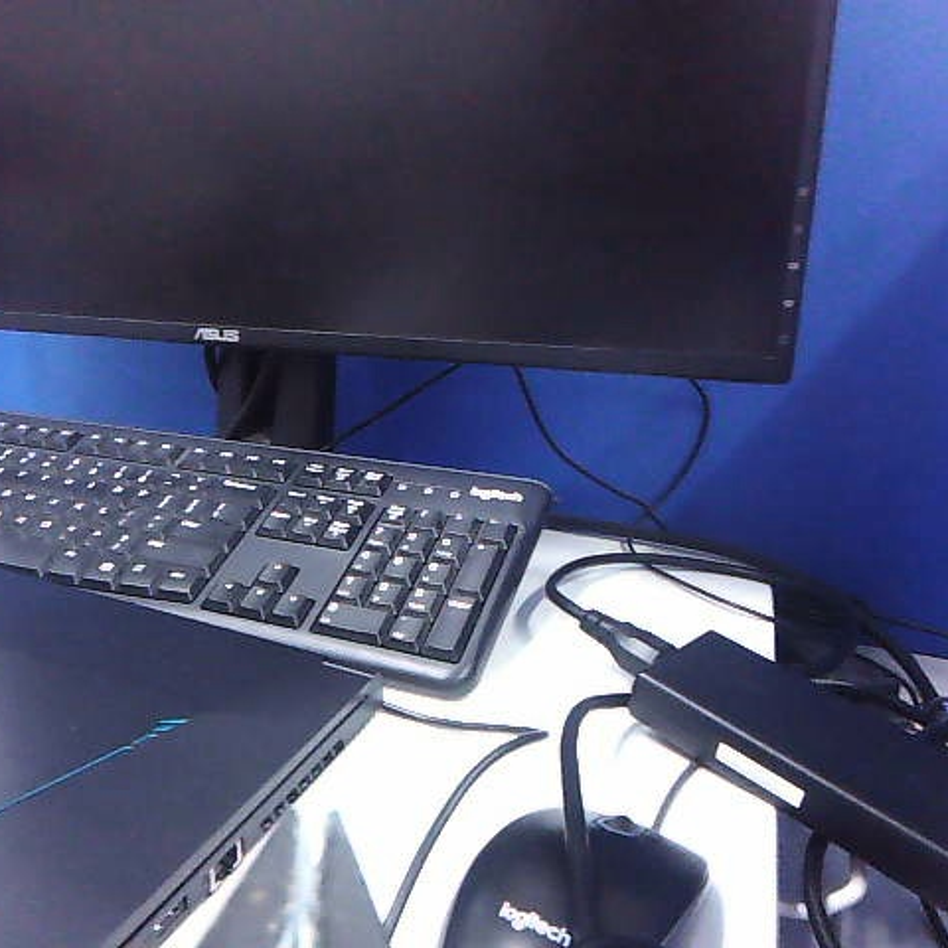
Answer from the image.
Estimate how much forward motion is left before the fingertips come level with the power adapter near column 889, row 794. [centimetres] Estimated 15.3cm.
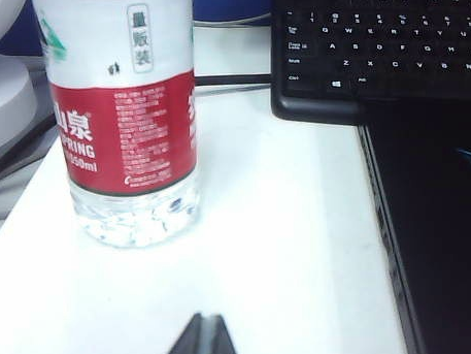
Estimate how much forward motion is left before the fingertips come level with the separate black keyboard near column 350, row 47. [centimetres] Estimated 29.4cm.
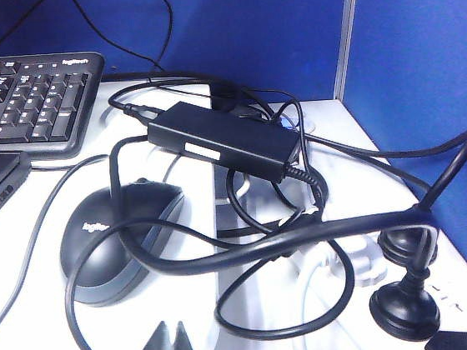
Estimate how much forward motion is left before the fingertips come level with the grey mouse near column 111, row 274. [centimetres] Estimated 8.2cm.
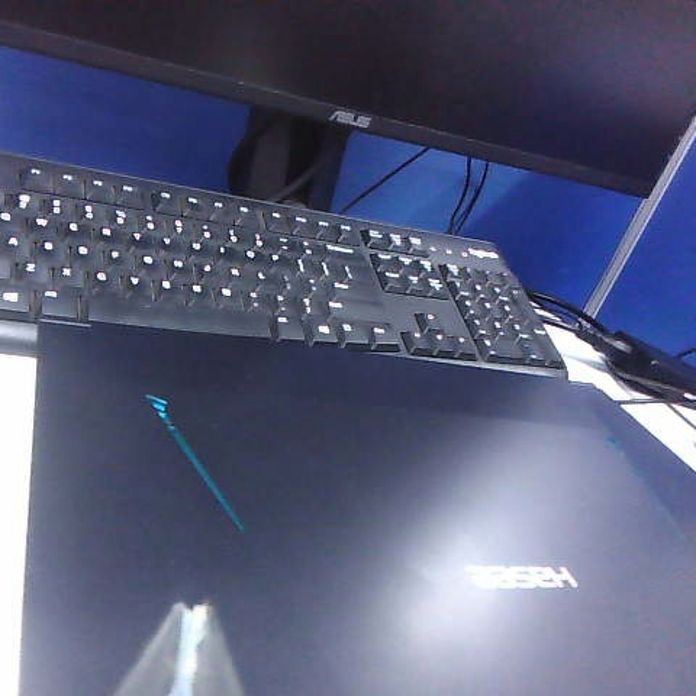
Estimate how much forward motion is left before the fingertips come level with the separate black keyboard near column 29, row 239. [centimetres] Estimated 28.8cm.
